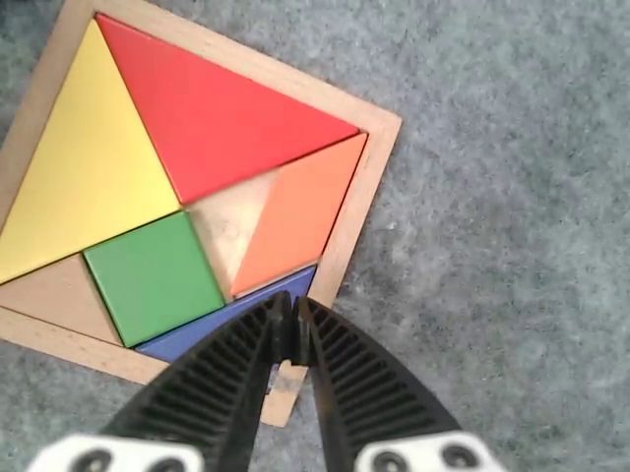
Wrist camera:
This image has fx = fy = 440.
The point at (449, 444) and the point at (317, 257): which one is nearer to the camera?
Of the point at (449, 444) and the point at (317, 257), the one in front from the camera's view is the point at (449, 444).
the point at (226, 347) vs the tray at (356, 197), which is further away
Given the point at (226, 347) and the tray at (356, 197), the farther one from the lens is the tray at (356, 197).
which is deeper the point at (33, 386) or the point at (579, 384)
Of the point at (33, 386) and the point at (579, 384), the one sitting further away is the point at (579, 384).
